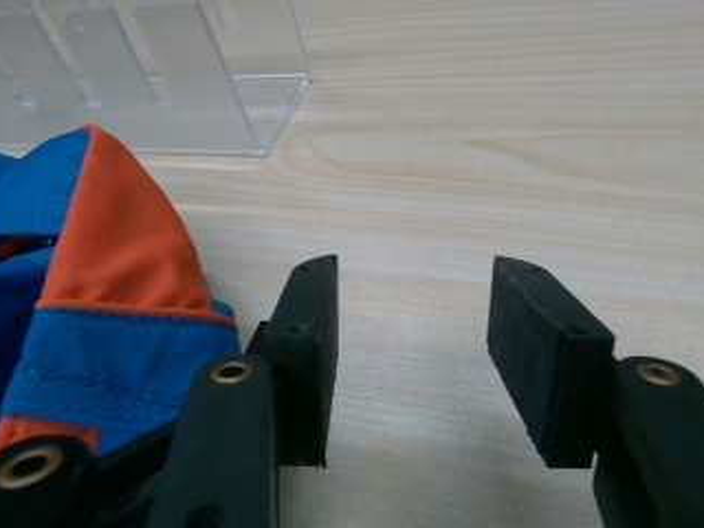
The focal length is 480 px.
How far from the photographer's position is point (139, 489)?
6.3cm

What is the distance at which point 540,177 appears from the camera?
0.561ft

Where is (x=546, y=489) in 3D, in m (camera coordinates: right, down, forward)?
(0.045, 0.052, 0.108)

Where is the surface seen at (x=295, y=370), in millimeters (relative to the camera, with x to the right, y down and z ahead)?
(-8, 16, 72)

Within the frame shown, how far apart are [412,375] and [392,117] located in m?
0.125

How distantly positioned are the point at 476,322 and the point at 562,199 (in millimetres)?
58

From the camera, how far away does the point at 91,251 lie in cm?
10.5

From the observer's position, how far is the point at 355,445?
0.125 m

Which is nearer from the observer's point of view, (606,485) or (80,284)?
(606,485)

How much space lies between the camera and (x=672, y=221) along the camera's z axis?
147 millimetres

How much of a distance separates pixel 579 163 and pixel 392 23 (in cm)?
15.4

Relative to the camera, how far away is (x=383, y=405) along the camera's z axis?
0.426 feet

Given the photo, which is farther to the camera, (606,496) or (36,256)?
(36,256)

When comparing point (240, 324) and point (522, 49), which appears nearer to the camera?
point (240, 324)

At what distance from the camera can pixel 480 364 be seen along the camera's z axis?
0.131 meters

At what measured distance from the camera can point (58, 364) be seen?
0.090 meters

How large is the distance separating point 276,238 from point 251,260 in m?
0.012
